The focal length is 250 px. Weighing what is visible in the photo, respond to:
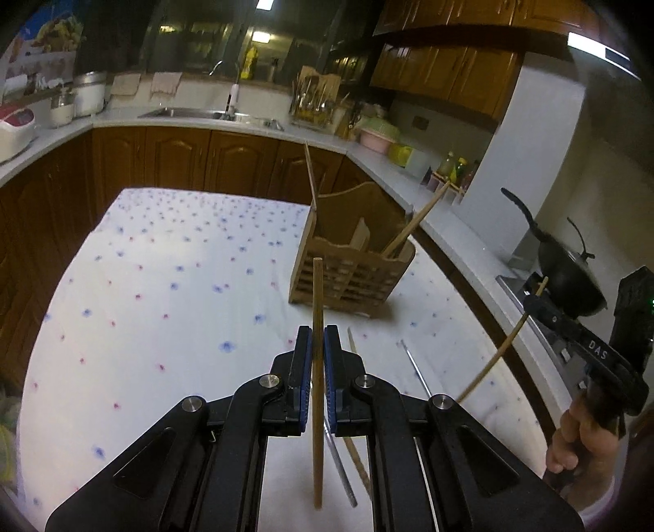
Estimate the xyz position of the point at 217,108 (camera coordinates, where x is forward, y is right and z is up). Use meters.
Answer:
(1.323, -0.640, 1.051)

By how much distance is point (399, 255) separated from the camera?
1.110 feet

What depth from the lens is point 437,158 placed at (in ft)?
4.229

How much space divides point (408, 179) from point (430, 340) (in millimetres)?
958

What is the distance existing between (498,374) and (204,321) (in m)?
0.510

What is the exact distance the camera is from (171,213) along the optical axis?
43.7 cm

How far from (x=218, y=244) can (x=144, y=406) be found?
0.954 feet

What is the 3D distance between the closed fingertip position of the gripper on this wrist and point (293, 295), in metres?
0.227

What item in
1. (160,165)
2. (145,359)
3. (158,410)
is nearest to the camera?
(158,410)

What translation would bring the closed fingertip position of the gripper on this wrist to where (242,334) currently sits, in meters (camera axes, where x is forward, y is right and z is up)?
(0.166, -0.090, -0.046)

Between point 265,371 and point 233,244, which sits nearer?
point 265,371

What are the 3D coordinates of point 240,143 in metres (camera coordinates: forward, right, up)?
(1.084, -0.365, 0.611)

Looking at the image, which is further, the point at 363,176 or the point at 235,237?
the point at 363,176

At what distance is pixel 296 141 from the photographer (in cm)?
114.7

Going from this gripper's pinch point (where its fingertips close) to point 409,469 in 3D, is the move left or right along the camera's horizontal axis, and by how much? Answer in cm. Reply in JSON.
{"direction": "right", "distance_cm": 2.1}

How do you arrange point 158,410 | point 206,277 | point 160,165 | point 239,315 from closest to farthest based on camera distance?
point 158,410 < point 239,315 < point 206,277 < point 160,165

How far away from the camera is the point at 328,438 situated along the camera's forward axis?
0.224 meters

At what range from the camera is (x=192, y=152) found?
3.417 ft

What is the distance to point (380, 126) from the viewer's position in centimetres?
149.0

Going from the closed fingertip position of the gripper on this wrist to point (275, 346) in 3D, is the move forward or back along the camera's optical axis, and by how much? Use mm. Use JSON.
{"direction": "forward", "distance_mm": 168}

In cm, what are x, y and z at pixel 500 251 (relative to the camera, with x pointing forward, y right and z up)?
(72.5, 66.1, 6.5)

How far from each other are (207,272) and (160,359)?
6.22 inches

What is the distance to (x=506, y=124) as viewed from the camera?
2.115ft

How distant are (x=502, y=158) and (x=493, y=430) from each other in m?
0.906

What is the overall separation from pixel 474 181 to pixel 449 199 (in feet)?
0.587

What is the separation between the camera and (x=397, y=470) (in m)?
0.039

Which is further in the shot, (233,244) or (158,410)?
(233,244)
